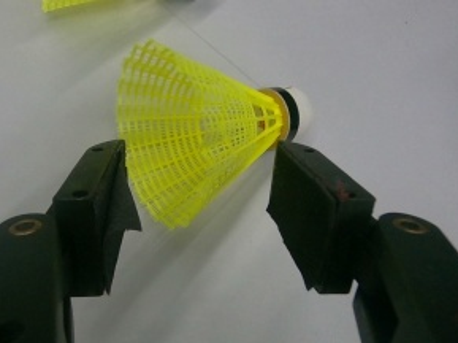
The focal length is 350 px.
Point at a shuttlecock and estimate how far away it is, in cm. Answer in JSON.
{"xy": [200, 123], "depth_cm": 14.8}
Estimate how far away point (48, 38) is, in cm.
16.0
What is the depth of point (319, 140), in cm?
16.9
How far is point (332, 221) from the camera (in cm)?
7.9
